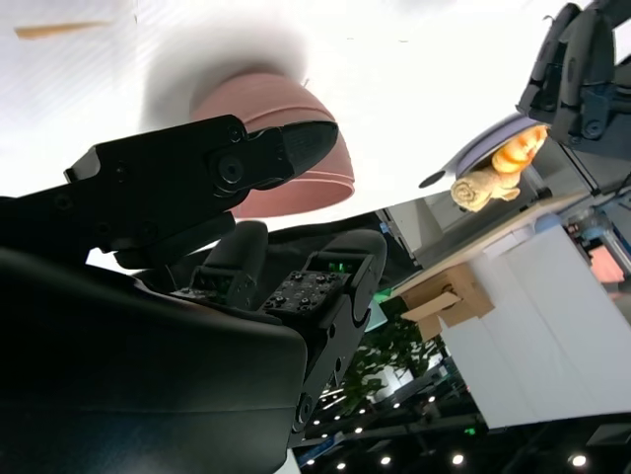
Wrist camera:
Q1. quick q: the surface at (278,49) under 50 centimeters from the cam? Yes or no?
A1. Yes.

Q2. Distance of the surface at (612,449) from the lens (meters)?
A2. 3.460 meters.

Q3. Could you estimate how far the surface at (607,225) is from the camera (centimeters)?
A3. 218.0 centimeters.

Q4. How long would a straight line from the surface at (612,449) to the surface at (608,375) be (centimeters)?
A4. 236.0 centimeters.

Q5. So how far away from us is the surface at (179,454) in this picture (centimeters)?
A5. 6.5 centimeters.

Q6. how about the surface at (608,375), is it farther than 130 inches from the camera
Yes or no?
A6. No.

